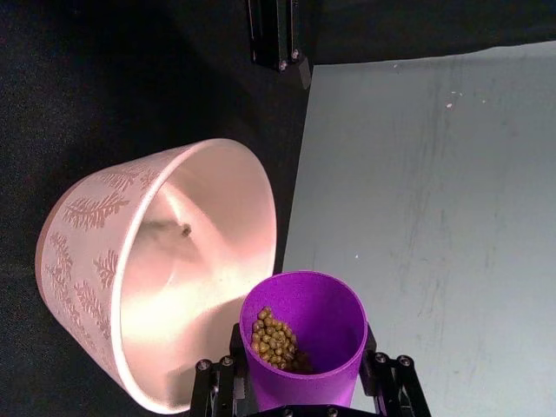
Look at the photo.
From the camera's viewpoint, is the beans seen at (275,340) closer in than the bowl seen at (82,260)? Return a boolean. False
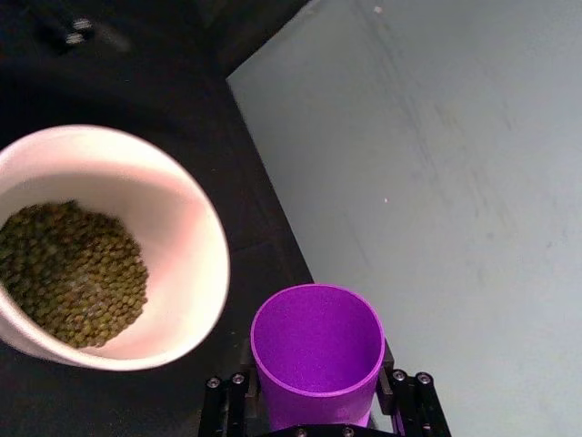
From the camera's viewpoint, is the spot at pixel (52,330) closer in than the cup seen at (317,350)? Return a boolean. False
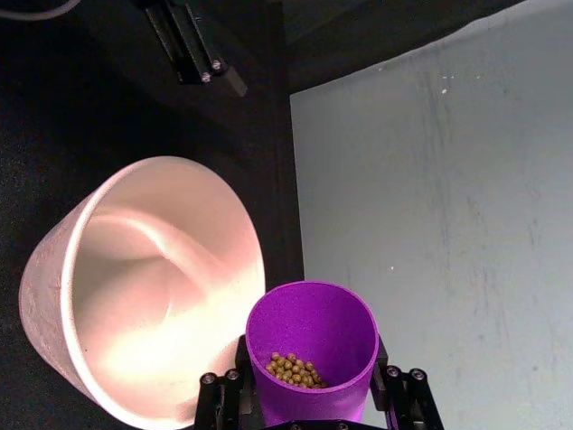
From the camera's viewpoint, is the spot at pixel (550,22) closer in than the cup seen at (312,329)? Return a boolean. False
